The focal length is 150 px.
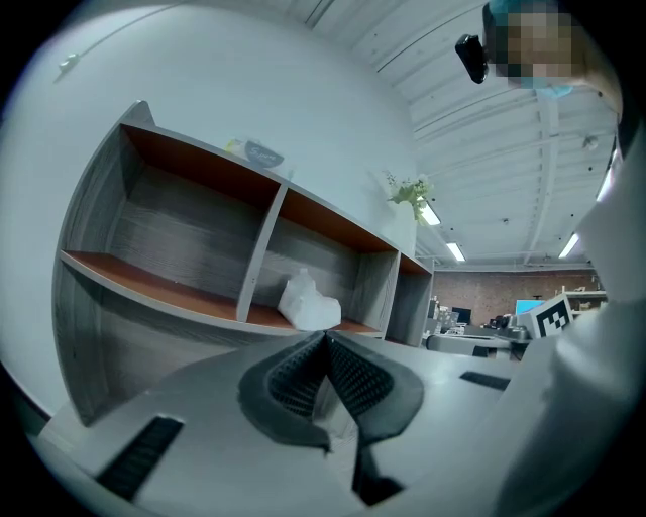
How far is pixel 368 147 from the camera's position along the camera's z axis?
520 millimetres

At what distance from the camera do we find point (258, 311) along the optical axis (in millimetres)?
252

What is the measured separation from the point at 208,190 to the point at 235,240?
0.12 meters

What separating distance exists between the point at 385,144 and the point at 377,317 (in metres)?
0.73

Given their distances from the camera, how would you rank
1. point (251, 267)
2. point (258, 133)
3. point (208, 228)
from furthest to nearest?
point (258, 133), point (208, 228), point (251, 267)

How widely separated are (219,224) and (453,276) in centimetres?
515.4

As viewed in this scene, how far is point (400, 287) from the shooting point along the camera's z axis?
1.880 ft

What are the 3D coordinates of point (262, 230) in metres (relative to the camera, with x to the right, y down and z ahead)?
(-0.080, -0.037, 0.194)

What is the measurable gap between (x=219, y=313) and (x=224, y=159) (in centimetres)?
21.0

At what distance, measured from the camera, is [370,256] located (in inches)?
17.01

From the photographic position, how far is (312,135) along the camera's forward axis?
38.5 centimetres

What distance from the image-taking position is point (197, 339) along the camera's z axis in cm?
22.6

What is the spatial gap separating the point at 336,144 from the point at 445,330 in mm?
2627

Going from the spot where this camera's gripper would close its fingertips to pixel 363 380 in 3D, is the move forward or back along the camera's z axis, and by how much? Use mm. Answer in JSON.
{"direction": "back", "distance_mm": 46}

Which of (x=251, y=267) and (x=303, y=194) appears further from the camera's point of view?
(x=303, y=194)

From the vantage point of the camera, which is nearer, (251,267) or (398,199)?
(251,267)

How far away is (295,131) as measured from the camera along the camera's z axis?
355 mm

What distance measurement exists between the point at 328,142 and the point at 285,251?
0.37 meters

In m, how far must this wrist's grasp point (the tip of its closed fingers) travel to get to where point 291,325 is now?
0.14

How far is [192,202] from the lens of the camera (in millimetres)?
233

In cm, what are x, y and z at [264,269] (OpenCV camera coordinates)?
(-12.6, 2.3, 31.7)

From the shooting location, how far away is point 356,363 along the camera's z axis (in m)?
0.07

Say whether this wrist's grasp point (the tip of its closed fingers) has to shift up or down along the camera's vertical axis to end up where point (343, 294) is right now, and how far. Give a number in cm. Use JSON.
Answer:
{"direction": "down", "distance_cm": 5.0}

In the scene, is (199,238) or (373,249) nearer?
(199,238)

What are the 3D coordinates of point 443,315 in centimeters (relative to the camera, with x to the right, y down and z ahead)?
(180.4, 85.5, 185.7)

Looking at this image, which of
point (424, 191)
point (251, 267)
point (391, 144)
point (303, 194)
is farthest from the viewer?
point (391, 144)

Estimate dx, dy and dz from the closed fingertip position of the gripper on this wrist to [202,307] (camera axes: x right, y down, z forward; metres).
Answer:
(-0.173, 0.014, 0.062)
